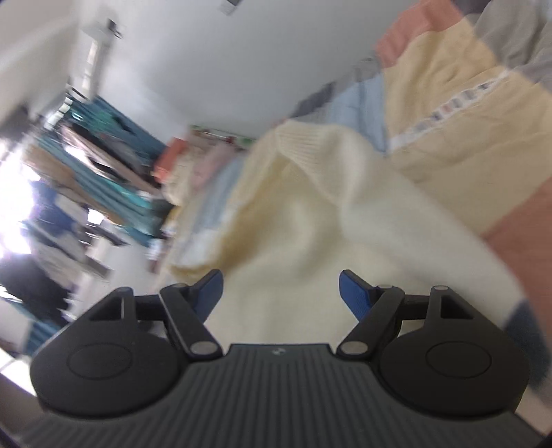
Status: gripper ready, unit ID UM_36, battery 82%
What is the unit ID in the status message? The unit ID is UM_36.
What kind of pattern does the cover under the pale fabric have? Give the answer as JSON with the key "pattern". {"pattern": "patchwork"}
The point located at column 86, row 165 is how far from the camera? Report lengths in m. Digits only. 1.45
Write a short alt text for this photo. A black two-fingered gripper hovers over a cream, fleecy piece of fabric lying on a patchwork cover.
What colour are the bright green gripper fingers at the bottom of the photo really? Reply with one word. Black
